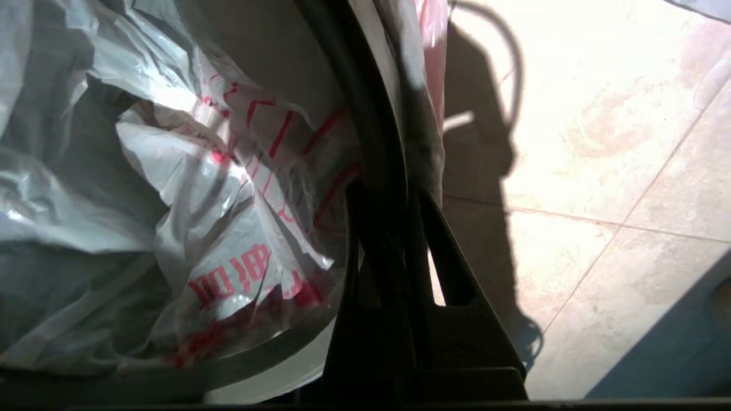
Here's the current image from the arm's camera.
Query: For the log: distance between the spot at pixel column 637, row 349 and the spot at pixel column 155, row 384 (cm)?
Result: 75.6 centimetres
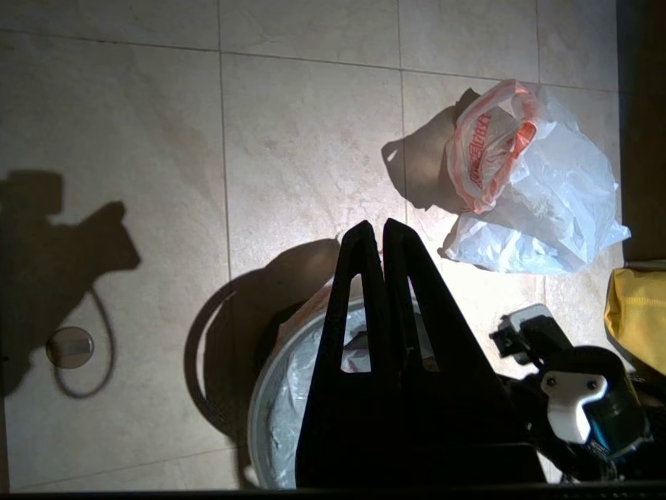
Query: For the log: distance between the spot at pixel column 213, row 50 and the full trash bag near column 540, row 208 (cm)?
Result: 54.3 centimetres
